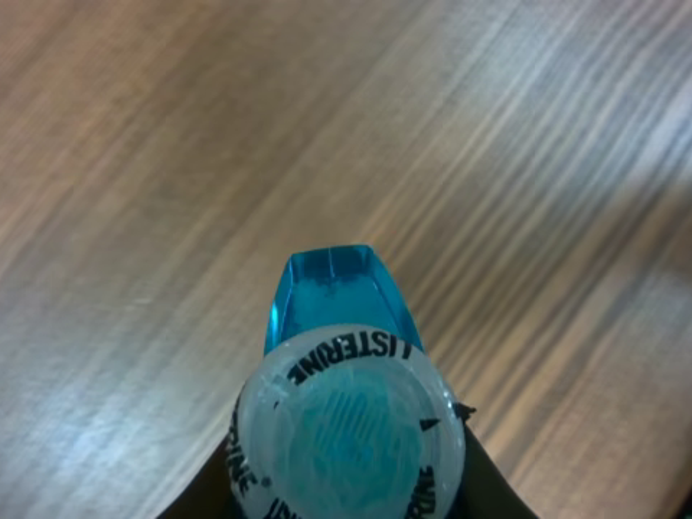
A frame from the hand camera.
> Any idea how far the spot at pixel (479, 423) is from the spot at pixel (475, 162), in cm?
About 13.5 centimeters apart.
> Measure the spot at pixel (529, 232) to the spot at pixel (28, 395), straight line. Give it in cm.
roughly 26.4 centimeters
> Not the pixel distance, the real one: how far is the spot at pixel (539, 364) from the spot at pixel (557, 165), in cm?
They're about 10.6 centimeters apart.
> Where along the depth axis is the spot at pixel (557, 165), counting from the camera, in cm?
Depth: 24.7 centimeters.
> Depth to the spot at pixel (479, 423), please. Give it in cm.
The depth is 23.9 centimeters.
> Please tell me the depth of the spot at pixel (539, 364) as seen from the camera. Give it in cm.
The camera is 24.3 centimeters from the spot at pixel (539, 364).
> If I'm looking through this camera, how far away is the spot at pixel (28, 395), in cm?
Close to 22.5 centimeters.
